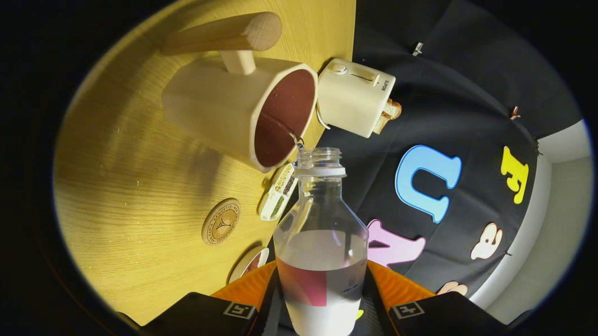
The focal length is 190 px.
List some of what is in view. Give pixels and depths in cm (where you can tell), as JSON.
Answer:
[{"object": "wooden table", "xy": [128, 159]}, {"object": "clear plastic bottle", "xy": [321, 239]}, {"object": "round wooden coaster", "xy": [221, 222], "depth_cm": 25.4}, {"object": "cream toaster", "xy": [356, 100], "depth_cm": 36.5}, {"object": "wooden cup", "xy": [241, 108], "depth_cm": 8.2}]

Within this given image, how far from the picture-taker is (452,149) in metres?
0.641

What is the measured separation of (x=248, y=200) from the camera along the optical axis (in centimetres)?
32.7

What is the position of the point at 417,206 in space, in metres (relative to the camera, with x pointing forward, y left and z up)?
(0.638, -0.482, -0.177)

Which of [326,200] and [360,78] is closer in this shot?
[326,200]

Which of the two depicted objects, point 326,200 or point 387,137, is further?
point 387,137

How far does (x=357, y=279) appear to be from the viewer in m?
0.091

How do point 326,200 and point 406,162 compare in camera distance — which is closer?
point 326,200

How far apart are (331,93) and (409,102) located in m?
0.585

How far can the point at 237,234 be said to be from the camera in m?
0.320

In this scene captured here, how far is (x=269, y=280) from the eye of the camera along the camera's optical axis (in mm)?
101

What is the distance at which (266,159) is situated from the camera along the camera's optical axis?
12.0 cm

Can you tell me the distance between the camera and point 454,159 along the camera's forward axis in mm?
632

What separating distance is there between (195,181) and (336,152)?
165mm

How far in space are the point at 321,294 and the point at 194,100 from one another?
153mm

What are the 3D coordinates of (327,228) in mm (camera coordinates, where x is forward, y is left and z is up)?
(94, -15, -37)

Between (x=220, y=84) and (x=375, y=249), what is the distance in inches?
30.89

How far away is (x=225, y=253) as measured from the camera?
0.969ft
